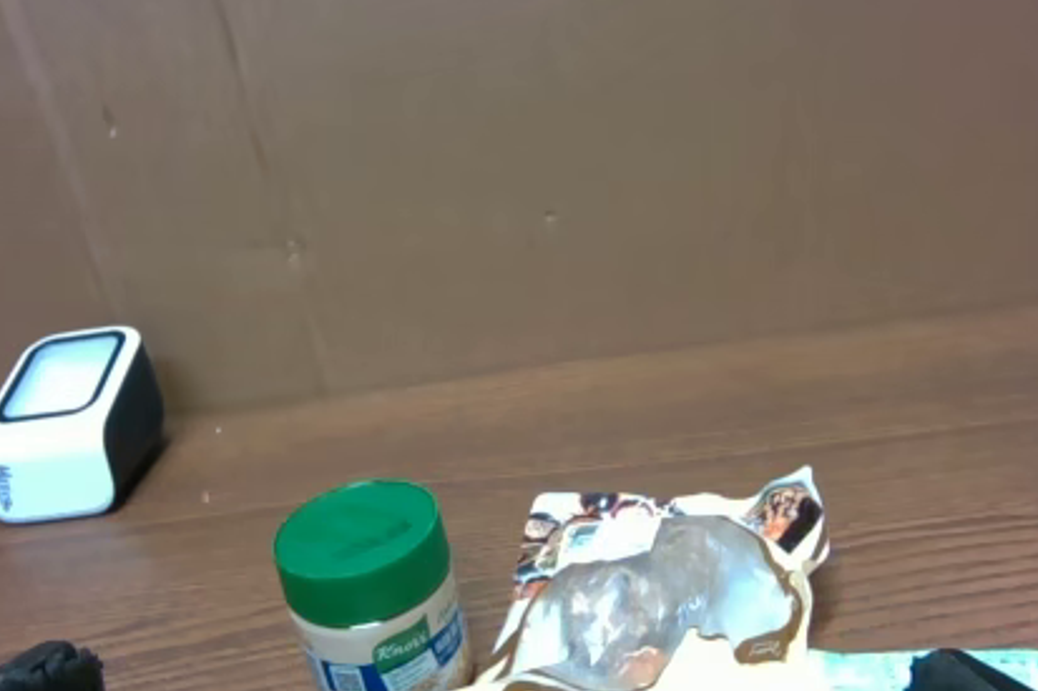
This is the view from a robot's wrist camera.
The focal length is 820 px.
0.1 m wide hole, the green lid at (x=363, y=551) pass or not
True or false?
true
